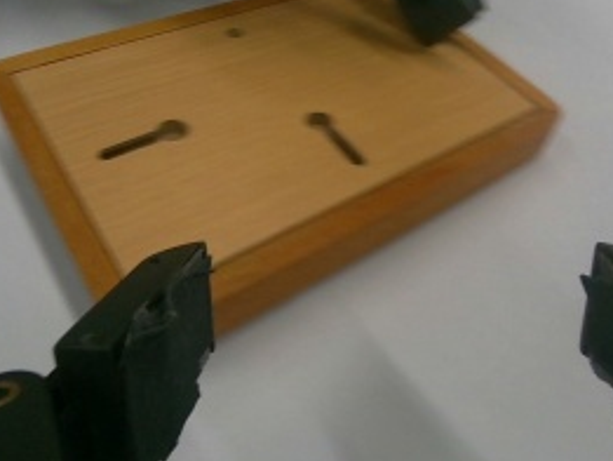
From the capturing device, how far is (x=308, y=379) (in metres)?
0.147

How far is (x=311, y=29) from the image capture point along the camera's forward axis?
205 mm

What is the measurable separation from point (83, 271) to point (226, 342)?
0.043 meters

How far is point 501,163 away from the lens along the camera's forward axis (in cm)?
17.9

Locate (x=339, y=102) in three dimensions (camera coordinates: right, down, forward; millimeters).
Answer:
(12, -45, 181)

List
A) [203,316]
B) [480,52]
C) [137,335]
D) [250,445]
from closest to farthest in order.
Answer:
[137,335], [203,316], [250,445], [480,52]

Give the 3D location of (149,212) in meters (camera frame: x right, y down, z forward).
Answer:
(-0.045, -0.005, 0.152)

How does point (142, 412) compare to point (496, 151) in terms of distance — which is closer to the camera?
point (142, 412)

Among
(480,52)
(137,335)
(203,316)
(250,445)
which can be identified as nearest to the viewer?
(137,335)

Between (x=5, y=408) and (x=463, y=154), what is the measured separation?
0.146 metres

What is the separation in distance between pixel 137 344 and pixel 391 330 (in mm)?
101

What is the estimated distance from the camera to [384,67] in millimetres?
193

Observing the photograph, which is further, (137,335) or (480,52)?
(480,52)

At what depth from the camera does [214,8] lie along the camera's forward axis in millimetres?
210

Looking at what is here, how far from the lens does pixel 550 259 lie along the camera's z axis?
0.561 feet

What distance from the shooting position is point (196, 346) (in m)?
0.087

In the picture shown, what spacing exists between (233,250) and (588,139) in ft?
0.516

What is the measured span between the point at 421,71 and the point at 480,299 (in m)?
0.089

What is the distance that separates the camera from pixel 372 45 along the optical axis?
0.657 feet

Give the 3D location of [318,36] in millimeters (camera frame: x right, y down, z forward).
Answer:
(5, -76, 203)

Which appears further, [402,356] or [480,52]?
[480,52]

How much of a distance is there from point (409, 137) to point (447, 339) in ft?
0.224

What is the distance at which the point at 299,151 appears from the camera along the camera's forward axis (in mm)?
167
